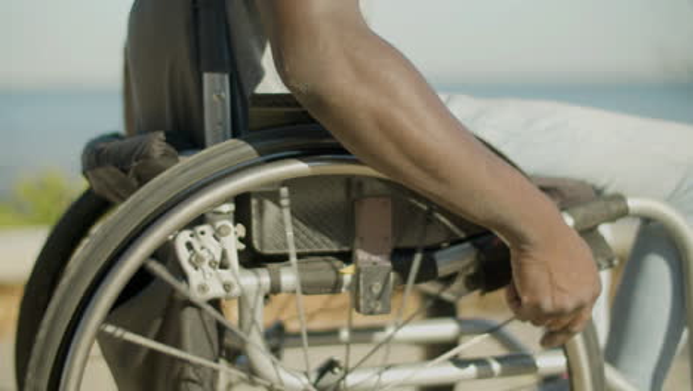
Prompt: Is it the case that the metal bracket at (373, 255) lies farther from the camera than the metal tubing at (410, 333)? (Y/N)
Response: N

Prompt: Work out how far the spoke at (295, 270) is from the camera's viewpoint. Roughly is fine.
Response: 1.2 metres

Prompt: What's the length of the vector from the spoke at (295, 270) to the metal bracket at (373, 255)? Roughly is fine.
Response: 0.1 metres

